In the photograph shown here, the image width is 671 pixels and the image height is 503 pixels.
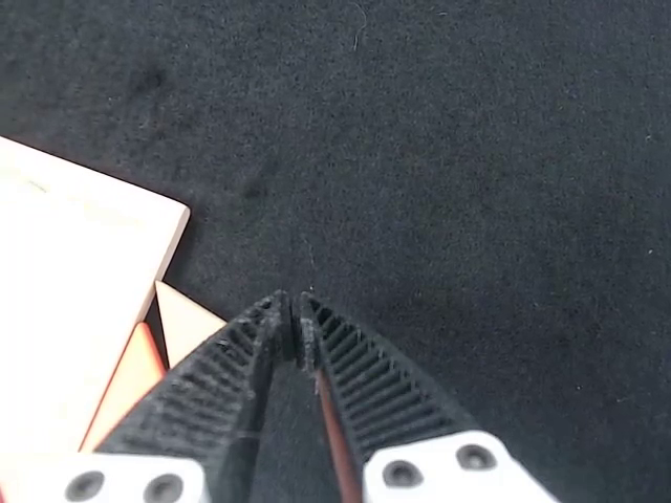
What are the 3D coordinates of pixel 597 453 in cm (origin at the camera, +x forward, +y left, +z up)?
(17.1, -9.6, -7.5)

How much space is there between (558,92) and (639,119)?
36mm

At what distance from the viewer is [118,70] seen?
0.179 metres

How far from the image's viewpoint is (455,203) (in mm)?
183

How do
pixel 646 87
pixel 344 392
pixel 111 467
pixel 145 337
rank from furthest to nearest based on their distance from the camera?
1. pixel 646 87
2. pixel 145 337
3. pixel 344 392
4. pixel 111 467

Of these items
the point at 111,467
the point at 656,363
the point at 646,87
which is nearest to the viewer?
the point at 111,467

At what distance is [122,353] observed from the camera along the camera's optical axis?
0.522 feet

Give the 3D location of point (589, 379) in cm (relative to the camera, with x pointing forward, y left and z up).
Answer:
(17.5, -9.5, -5.0)

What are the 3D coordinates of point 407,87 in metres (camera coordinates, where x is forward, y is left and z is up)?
(0.190, -0.031, 0.062)

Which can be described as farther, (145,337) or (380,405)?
(145,337)

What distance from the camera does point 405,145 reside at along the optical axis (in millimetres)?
185

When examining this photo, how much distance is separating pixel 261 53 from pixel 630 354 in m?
0.181

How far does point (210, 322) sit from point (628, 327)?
0.154 m

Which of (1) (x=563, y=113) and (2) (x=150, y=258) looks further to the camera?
(1) (x=563, y=113)

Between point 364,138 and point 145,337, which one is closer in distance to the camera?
point 145,337

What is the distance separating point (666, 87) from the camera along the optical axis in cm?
20.2

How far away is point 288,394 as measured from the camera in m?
0.164

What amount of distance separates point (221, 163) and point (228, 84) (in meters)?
0.032

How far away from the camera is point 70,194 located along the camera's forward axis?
0.168 meters

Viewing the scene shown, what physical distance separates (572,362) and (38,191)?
201 millimetres

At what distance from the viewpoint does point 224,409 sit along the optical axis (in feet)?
0.301

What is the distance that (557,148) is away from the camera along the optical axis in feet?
0.628

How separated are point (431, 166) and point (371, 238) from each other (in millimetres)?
38
